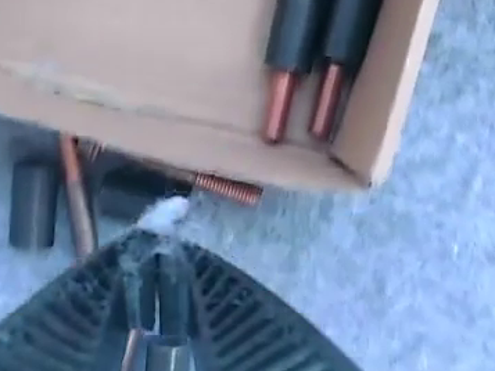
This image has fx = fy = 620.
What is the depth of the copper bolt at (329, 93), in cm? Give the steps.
Real size ≈ 3.0 cm
Edge pixels: (318, 139), (337, 64)
Size in the image = √((337 - 318)² + (139 - 64)²) = 77 px
Distance = focal length × real size / size in the image = 620 × 3.0 / 77 = 24.2 cm
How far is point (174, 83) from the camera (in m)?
0.251
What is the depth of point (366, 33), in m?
0.232
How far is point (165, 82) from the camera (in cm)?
25.1
